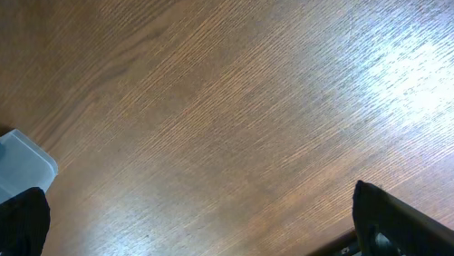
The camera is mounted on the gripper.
Operator: Fingertips to the container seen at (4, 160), what's the distance?
Options: 14.5 cm | 30.0 cm | 7.0 cm | 62.0 cm
Robot: 30.0 cm
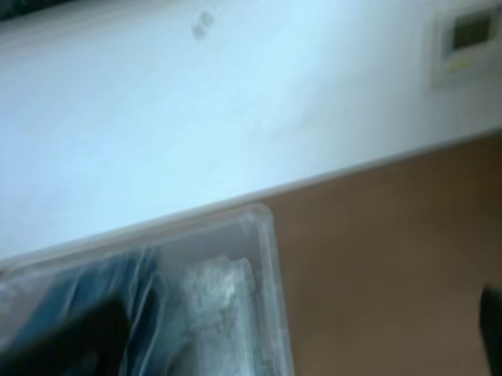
Operator: Fingertips to the container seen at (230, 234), what's the distance?
Options: 39.3 cm | 61.4 cm | 16.1 cm | 25.2 cm
Robot: 39.3 cm
